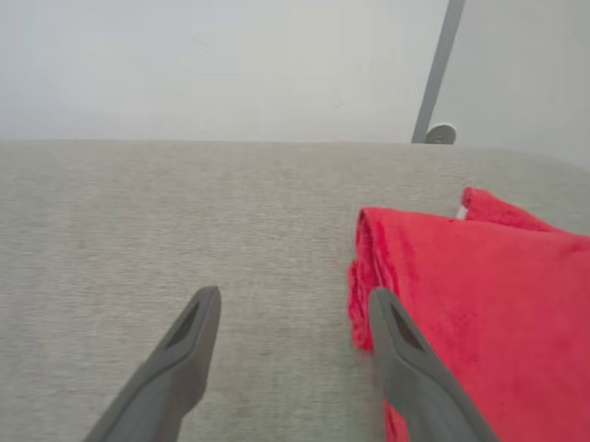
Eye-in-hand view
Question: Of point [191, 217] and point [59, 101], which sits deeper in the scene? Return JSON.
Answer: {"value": "point [59, 101]"}

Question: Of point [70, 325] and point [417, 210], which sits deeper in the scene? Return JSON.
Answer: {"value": "point [417, 210]"}

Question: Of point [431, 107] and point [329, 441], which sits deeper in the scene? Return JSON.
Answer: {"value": "point [431, 107]"}

